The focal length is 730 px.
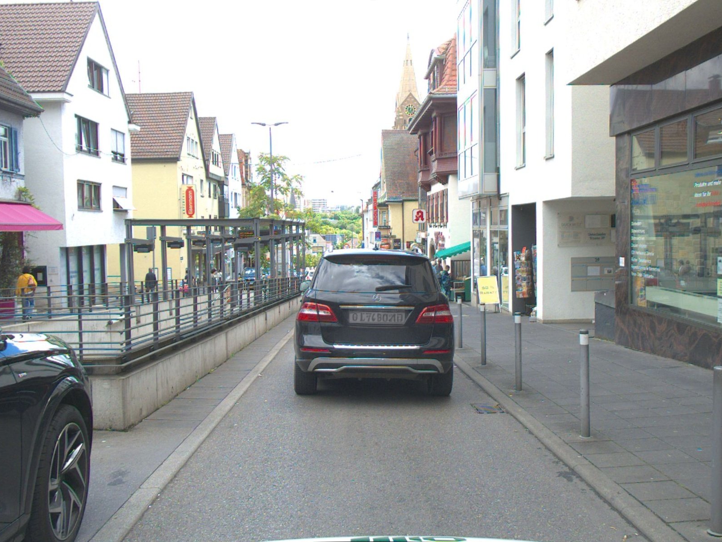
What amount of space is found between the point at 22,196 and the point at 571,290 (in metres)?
19.8

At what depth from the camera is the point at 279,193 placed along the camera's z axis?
36.1m

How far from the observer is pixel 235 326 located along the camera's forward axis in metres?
12.8

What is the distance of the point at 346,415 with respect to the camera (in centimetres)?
755

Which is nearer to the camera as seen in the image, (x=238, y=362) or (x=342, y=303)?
(x=342, y=303)

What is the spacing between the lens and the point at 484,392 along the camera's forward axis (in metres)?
9.13

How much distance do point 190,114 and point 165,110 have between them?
182 centimetres

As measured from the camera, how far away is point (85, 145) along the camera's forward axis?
33.1m

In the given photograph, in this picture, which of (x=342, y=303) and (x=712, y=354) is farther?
(x=712, y=354)

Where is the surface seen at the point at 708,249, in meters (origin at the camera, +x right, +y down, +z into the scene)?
(5.79, -0.34, 12.05)

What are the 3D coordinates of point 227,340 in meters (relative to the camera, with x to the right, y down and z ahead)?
(-2.14, 1.06, 11.70)

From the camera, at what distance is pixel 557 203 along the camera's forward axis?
59.0ft

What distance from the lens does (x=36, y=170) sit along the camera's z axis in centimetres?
3019

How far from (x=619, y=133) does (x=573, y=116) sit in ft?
10.4

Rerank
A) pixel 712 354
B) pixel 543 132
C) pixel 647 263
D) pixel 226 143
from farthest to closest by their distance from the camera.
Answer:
pixel 226 143 > pixel 543 132 > pixel 647 263 > pixel 712 354

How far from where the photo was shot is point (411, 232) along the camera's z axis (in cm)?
6978

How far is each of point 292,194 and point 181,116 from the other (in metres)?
19.2

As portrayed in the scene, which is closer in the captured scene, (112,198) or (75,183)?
(75,183)

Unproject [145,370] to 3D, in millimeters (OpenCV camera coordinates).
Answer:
(-2123, 932, 7217)

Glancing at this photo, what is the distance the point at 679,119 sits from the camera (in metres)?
10.5

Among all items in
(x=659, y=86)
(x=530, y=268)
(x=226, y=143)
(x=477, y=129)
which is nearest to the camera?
(x=659, y=86)

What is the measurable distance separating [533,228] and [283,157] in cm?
1815

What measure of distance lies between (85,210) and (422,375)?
89.9 ft
